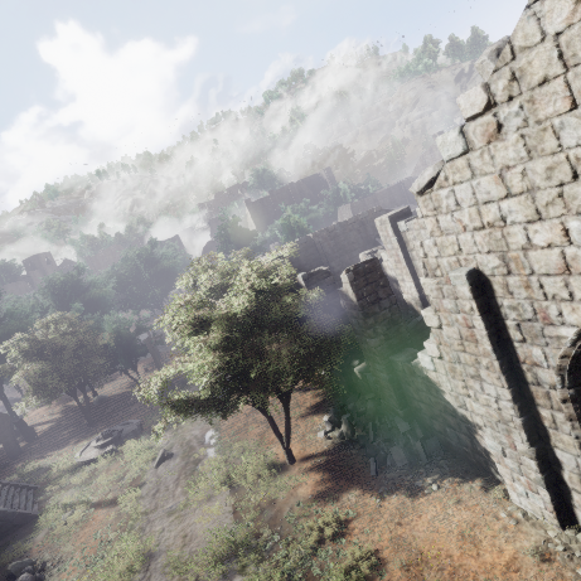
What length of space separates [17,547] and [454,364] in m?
19.4

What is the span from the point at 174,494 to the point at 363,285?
38.3 ft

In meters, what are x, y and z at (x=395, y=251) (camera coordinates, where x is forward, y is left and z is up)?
(19.42, -5.02, 1.95)

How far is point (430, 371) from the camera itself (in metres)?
11.7

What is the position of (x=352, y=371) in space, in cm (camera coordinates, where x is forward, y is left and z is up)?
(1797, -268, -343)

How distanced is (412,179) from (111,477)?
174ft

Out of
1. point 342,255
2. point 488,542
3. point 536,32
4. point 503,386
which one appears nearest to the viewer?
point 536,32

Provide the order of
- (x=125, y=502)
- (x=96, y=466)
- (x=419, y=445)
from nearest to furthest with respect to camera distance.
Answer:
(x=419, y=445), (x=125, y=502), (x=96, y=466)

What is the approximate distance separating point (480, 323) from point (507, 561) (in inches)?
198

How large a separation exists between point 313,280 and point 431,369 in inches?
291

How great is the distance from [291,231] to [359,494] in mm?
25172

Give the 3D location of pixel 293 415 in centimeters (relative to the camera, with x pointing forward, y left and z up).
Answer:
(1951, -11, -579)

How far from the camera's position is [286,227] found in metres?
34.6

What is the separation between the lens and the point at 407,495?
1181 cm

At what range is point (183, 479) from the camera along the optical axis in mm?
17912

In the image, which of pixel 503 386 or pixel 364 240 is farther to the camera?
pixel 364 240

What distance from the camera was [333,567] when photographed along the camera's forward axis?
10.6 meters

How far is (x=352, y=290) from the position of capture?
13.3 meters

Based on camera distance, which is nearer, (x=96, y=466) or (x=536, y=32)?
(x=536, y=32)

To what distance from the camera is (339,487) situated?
1334cm

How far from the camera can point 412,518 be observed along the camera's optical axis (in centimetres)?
1097

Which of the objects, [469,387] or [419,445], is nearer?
[469,387]

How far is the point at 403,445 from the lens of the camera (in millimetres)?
13649
